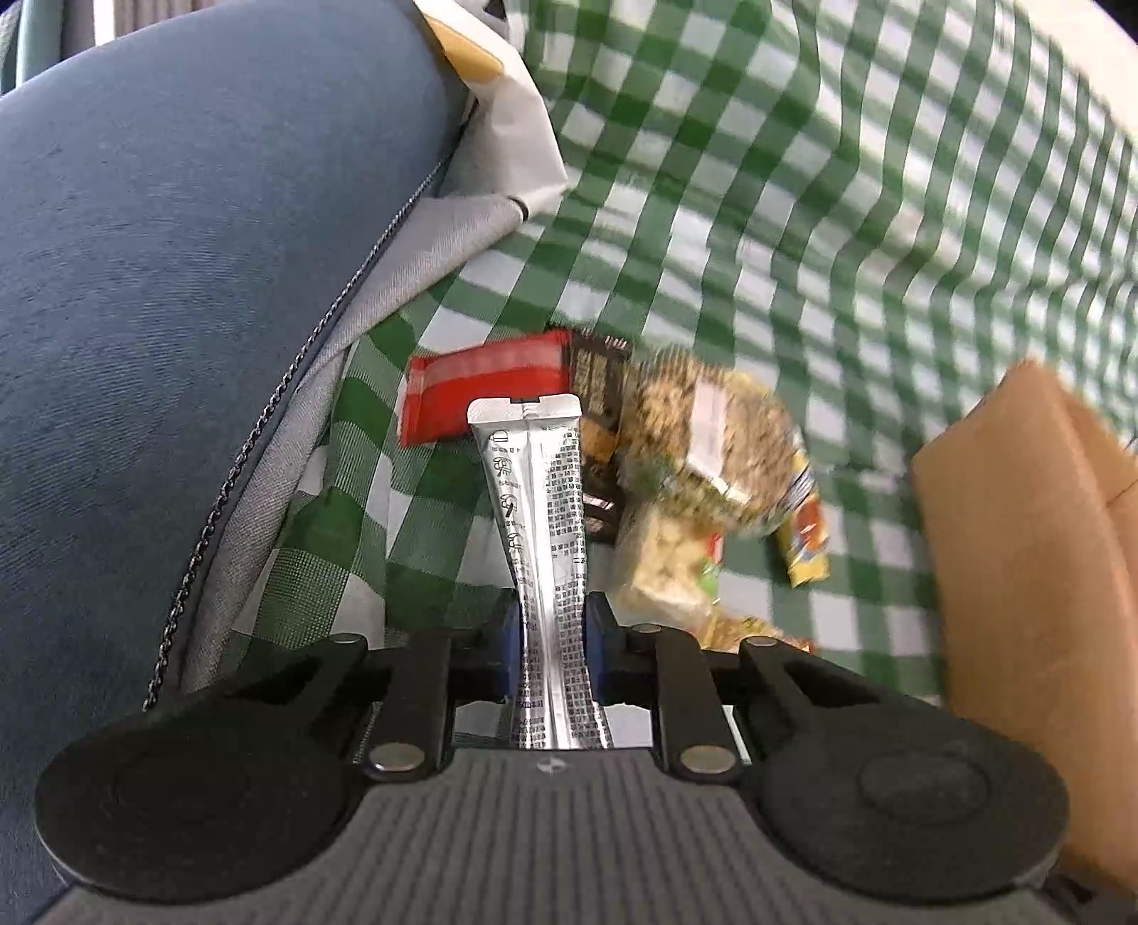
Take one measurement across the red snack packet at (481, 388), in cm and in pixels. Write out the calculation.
Actual size ~ 7.8 cm
Opposite edges: (404, 402), (568, 373)
Apparent size = sqrt((568 - 404)**2 + (402 - 373)**2) = 167 px
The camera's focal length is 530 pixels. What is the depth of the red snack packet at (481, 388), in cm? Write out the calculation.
Distance = focal length * actual size / apparent size = 530 * 7.8 / 167 = 24.8 cm
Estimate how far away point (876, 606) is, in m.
0.26
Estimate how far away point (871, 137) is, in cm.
33.3
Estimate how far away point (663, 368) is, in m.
0.23
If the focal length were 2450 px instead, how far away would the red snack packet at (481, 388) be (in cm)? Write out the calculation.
Distance = focal length * actual size / apparent size = 2450 * 7.8 / 167 = 114.4 cm
